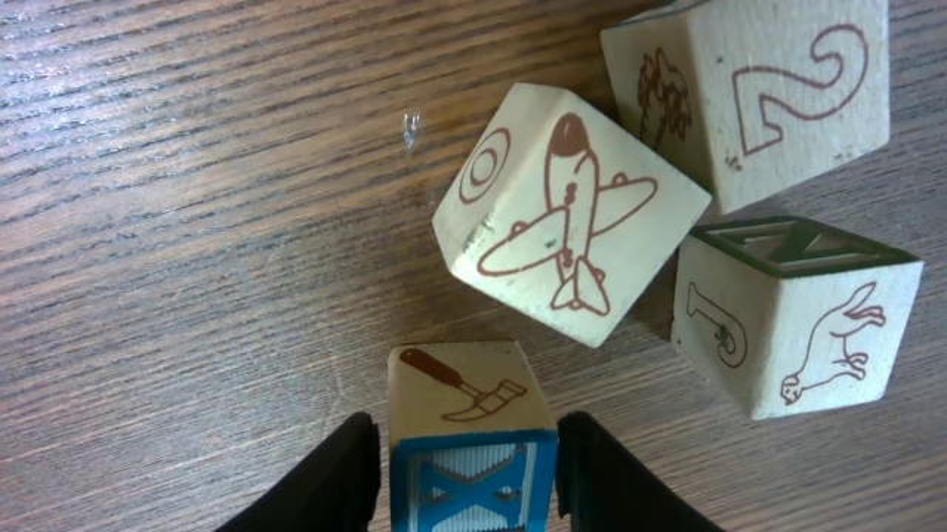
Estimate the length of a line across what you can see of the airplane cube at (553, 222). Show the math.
Real size ≈ 2.9 cm
Edge pixels: (497, 299), (622, 130)
Apparent size = sqrt((622 - 497)^2 + (299 - 130)^2) = 210 px
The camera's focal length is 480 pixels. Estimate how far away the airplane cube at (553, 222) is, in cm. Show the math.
Depth = focal length * real size / apparent size = 480 * 2.9 / 210 = 6.6 cm
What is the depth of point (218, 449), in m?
0.110
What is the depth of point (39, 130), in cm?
8.1
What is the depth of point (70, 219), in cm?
8.7
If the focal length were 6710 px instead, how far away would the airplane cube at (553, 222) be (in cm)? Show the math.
Depth = focal length * real size / apparent size = 6710 * 2.9 / 210 = 92.7 cm
